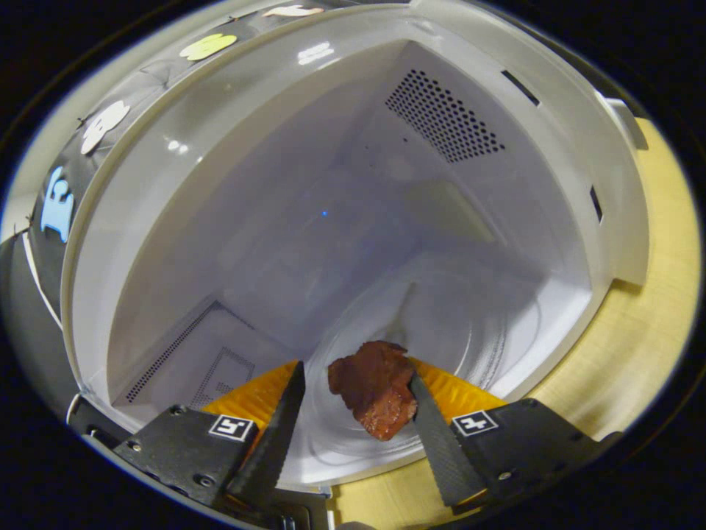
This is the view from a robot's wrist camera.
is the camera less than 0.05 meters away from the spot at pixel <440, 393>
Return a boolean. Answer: False
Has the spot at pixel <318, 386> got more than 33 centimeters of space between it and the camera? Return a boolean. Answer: False
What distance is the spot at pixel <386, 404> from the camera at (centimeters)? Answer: 10
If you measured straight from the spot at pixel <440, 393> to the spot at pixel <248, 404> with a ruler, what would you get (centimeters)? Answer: 9
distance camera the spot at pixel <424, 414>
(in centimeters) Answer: 8
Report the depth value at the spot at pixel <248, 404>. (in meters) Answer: 0.08
